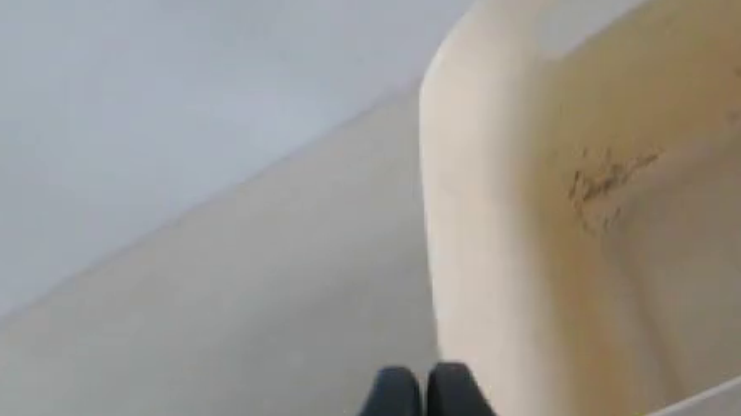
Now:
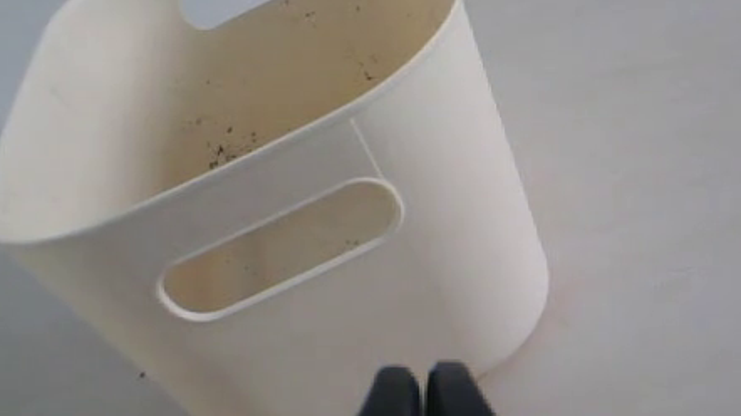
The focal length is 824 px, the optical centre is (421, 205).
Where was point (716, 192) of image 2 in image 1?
out of view
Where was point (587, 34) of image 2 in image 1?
out of view
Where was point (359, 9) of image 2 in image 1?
[730, 3]
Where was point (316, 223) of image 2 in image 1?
[706, 256]
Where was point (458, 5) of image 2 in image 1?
out of view
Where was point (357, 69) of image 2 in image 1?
[727, 65]
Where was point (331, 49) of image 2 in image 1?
[695, 50]
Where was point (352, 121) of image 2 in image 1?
out of view
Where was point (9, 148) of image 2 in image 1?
[436, 276]
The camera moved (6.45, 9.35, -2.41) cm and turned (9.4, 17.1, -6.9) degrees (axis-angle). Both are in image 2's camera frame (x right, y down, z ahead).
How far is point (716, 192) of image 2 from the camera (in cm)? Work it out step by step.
Match in image 1: out of view, so can't triangulate
Depth by eye ≈ 35.6 cm
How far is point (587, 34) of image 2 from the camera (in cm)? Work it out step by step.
Match in image 1: out of view, so can't triangulate
Depth by eye ≈ 49.1 cm
